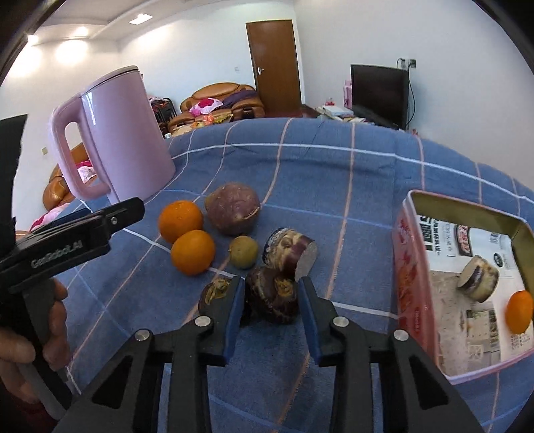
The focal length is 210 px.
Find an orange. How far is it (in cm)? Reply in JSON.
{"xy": [193, 250], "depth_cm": 15.5}
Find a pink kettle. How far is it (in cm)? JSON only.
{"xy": [126, 149], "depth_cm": 23.0}
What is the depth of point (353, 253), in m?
0.164
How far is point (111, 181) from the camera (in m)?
0.242
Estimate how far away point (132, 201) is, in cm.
12.8
